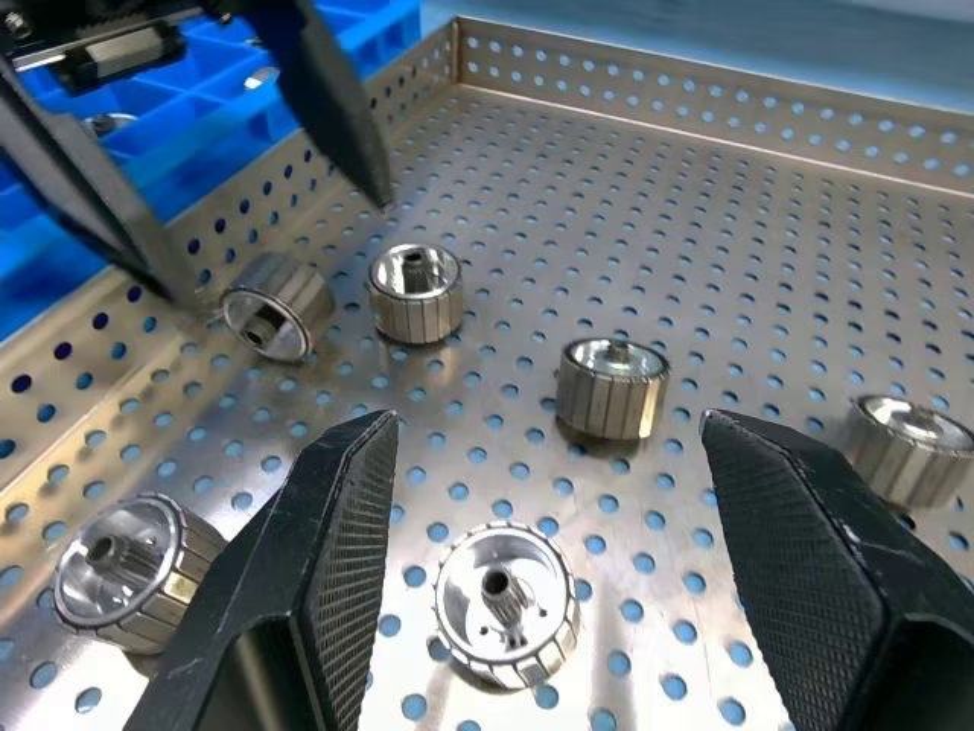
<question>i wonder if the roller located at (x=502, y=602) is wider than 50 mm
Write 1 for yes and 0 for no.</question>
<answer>0</answer>
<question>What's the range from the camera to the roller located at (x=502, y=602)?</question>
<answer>The roller located at (x=502, y=602) appears at a camera distance of 0.146 m.</answer>
